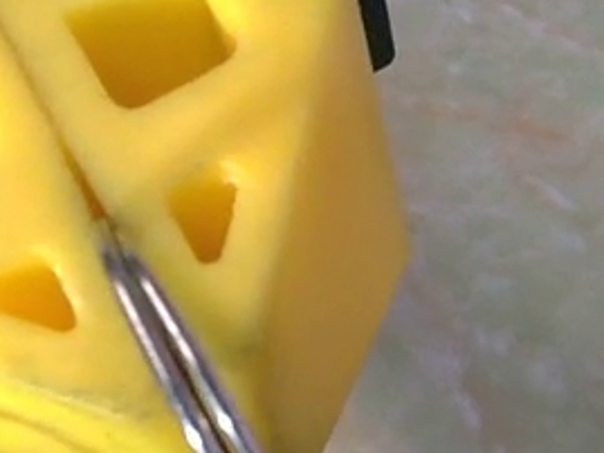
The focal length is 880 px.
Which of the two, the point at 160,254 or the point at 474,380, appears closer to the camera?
the point at 160,254

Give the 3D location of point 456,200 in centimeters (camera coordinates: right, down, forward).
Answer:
(6.7, -1.0, 38.1)

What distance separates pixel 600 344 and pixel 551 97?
160 mm

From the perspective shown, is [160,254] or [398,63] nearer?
[160,254]

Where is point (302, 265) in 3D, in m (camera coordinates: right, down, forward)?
(0.000, 0.003, 0.061)

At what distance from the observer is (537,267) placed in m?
0.344

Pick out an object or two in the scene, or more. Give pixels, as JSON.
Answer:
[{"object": "keyring", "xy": [176, 364]}]

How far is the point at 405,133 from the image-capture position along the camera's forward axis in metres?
0.423

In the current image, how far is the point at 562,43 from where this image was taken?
46.9 centimetres

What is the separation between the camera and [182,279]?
56 mm

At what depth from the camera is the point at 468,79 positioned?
0.453 metres

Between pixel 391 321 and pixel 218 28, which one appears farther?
pixel 391 321

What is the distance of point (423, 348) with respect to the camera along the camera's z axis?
31.9 cm

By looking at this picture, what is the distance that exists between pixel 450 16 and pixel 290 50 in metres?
0.459

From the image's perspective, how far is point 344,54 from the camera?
0.215ft

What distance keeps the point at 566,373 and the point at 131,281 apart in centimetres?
27.5

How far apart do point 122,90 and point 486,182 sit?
1.097 feet

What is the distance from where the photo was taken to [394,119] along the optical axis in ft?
1.418
